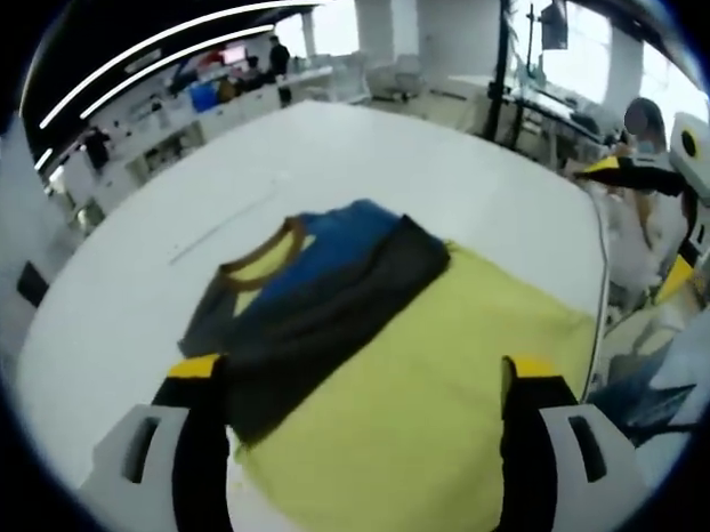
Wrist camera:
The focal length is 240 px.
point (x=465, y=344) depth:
216 mm
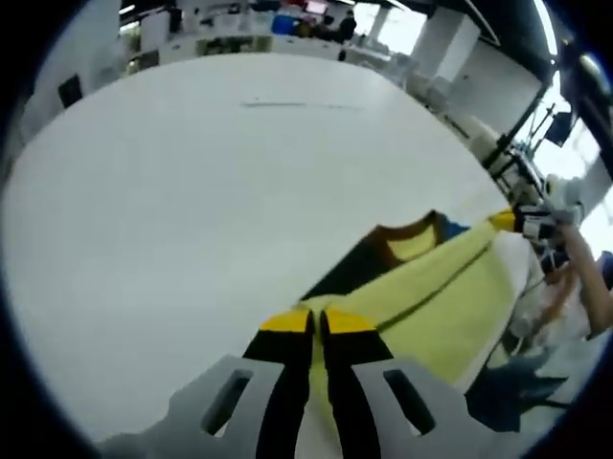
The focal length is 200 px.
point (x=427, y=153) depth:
399 mm
